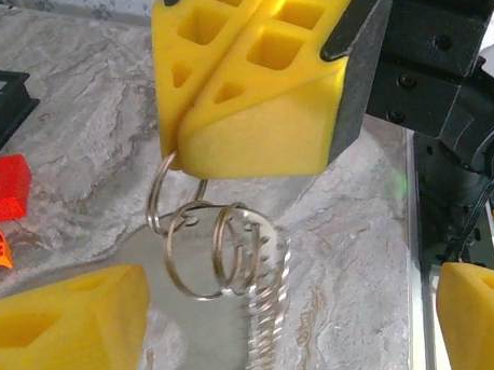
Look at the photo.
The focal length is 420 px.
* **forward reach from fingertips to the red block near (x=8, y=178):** 27cm
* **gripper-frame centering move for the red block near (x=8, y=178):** 27cm left and 14cm down
